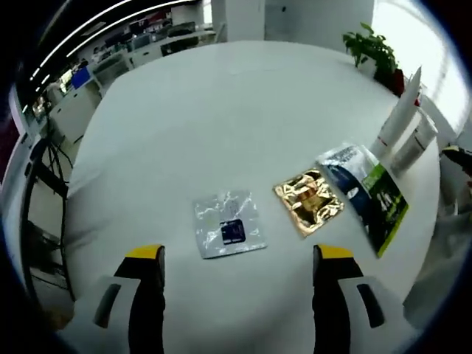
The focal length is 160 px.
Query: Which has the larger depth value, the white worktop or the gold sachet seen at (x=308, y=200)?
Result: The white worktop, by depth.
Query: Camera distance of the blue-and-green packet?
Result: Depth: 0.155 metres.
Query: What does the silver sachet seen at (x=228, y=225) measure across?
Result: Maybe 0.064 metres.
